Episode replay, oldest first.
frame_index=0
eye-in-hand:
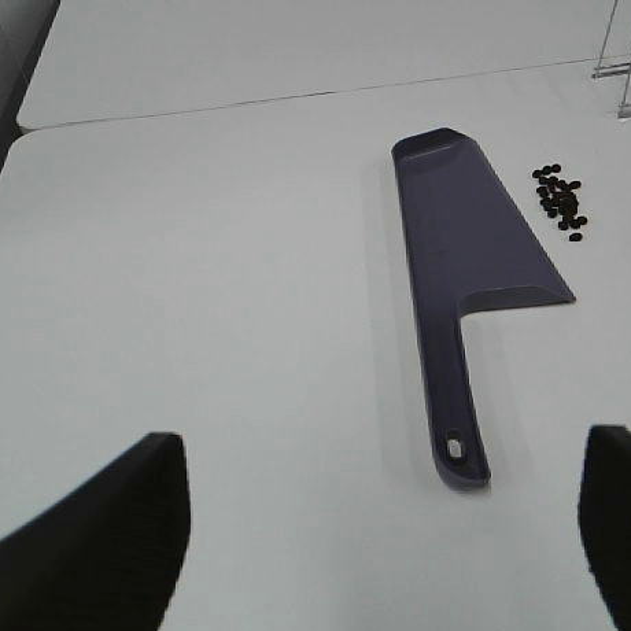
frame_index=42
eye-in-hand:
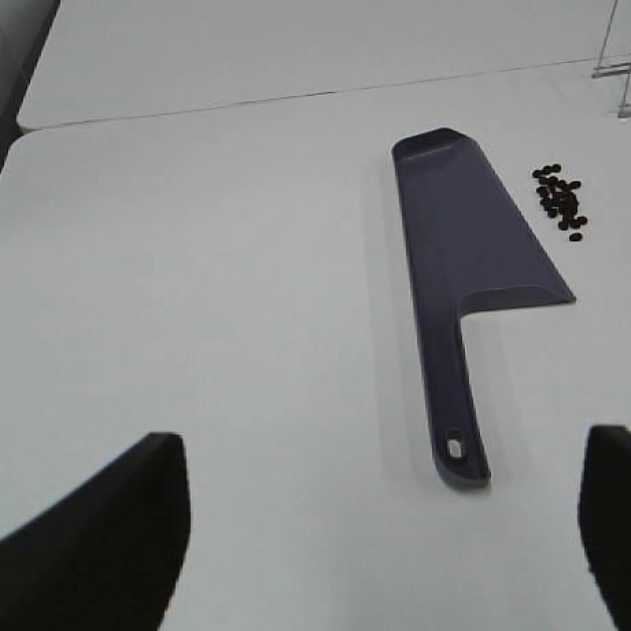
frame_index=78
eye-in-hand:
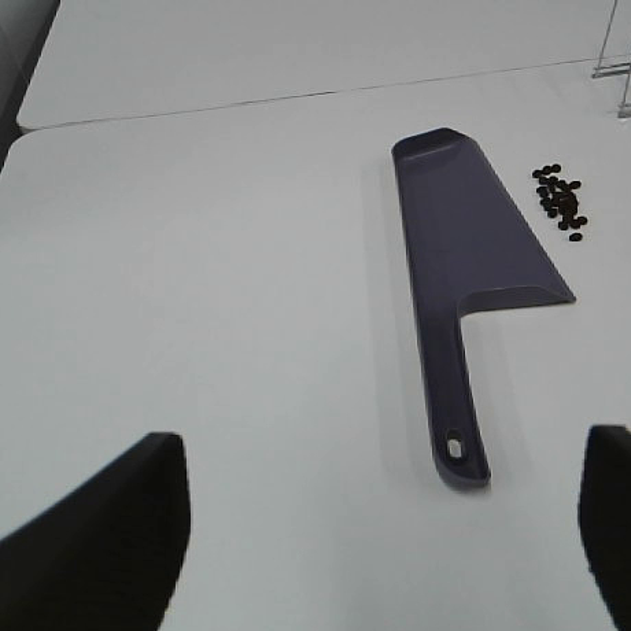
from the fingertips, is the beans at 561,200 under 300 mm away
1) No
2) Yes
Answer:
1
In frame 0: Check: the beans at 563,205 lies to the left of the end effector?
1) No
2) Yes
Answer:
1
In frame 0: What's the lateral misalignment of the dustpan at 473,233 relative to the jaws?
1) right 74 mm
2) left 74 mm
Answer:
1
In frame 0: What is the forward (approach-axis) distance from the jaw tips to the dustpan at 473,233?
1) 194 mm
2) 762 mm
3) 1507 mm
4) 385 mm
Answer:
4
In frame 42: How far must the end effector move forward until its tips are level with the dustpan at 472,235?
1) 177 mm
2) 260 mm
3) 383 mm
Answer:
3
